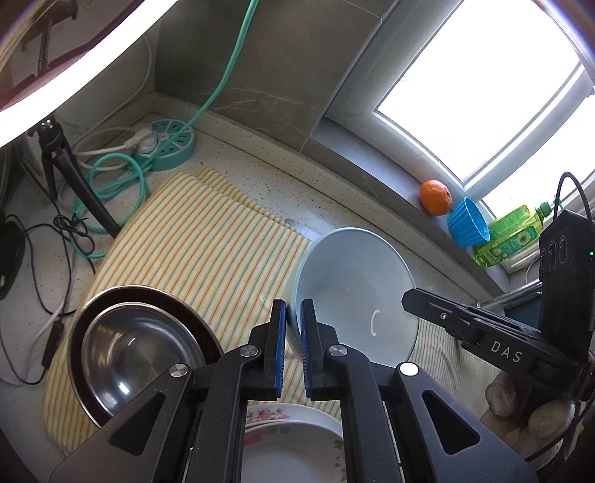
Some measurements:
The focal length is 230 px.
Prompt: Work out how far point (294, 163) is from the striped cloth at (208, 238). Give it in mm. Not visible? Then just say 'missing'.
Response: 217 mm

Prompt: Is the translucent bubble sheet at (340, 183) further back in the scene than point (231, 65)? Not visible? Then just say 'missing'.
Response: missing

